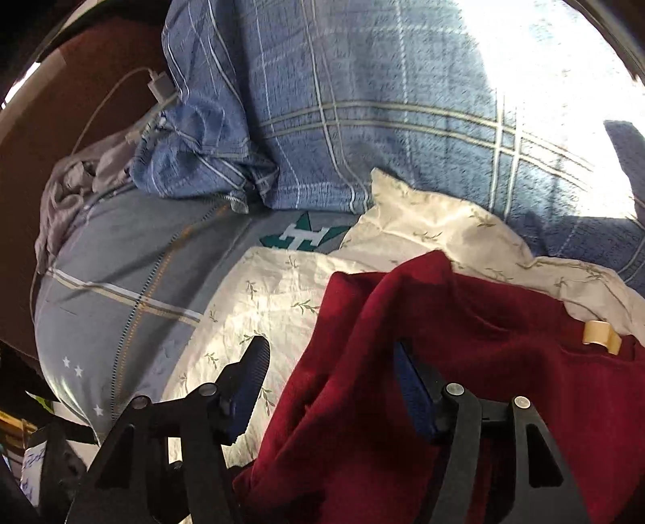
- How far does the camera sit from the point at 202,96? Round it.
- I'd estimate 24 cm.
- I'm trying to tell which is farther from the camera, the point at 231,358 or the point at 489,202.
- The farther one is the point at 231,358.
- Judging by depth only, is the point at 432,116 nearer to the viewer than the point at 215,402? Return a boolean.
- false
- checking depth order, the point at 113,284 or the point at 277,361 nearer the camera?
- The point at 277,361, by the look of it.
